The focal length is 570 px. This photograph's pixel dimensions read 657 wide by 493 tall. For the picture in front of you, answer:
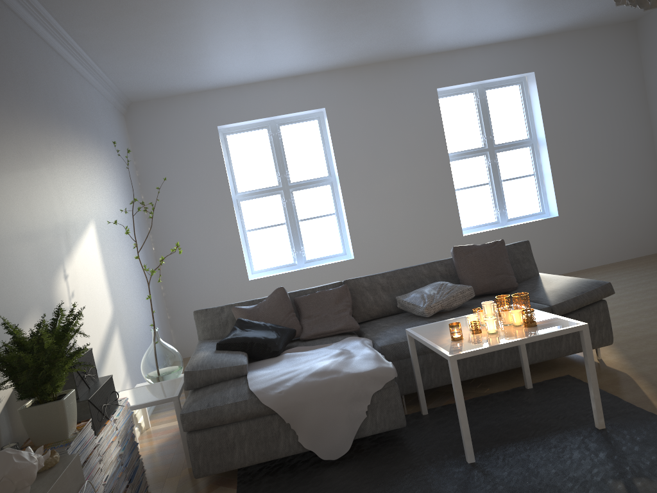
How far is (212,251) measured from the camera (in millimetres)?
6212

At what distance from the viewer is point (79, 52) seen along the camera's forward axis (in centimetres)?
424

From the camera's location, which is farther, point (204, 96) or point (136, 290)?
point (204, 96)

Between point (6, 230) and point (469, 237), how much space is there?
511 centimetres

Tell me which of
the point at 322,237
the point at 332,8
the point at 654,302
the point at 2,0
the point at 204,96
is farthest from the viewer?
the point at 322,237

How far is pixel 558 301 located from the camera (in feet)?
11.4

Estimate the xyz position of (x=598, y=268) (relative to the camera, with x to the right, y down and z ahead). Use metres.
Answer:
(3.17, 0.15, 6.69)

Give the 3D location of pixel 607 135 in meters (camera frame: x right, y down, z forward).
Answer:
(3.34, -1.43, 6.80)

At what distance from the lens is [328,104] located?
6322 mm

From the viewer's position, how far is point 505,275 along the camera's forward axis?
160 inches

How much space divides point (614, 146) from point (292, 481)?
5.95m

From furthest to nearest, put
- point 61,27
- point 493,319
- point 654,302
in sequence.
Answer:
point 654,302 > point 61,27 > point 493,319

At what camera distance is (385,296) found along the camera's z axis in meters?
4.11

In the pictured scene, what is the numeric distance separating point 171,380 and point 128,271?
156cm

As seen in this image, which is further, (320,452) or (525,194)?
(525,194)

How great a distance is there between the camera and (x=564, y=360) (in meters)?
3.70

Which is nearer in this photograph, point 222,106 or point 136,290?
point 136,290

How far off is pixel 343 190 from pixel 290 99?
1.16m

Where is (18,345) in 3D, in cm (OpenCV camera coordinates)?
(-115, 33, 211)

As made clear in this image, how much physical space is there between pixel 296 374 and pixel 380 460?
595 mm

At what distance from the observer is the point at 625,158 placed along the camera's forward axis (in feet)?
22.4

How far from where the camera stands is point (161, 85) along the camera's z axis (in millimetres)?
5573

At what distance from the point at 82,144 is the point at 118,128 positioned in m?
1.57
